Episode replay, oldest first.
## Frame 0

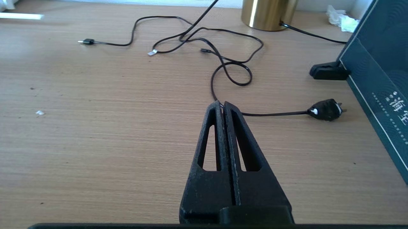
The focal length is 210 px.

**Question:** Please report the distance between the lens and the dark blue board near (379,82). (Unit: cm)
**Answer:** 28.8 cm

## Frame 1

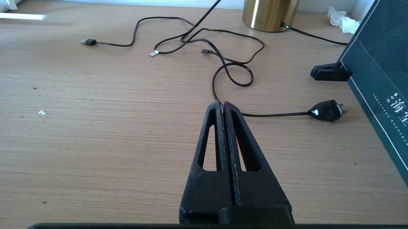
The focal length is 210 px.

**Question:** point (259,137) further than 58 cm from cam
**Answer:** No

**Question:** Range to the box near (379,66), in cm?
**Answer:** 29.2 cm

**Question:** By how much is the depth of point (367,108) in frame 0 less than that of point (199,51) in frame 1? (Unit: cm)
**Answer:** 10.1 cm

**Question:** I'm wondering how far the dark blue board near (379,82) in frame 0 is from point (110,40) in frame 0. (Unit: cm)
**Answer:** 47.6 cm

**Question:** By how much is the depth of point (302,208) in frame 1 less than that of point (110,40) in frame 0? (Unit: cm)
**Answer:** 20.4 cm

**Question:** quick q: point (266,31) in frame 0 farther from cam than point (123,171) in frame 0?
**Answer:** Yes

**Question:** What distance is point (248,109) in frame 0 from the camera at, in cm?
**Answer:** 31.3 cm

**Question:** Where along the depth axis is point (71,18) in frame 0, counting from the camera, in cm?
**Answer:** 48.5 cm

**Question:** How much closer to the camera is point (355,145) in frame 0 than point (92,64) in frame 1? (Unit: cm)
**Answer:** 10.2 cm

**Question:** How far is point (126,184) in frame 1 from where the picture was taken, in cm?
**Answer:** 23.6 cm

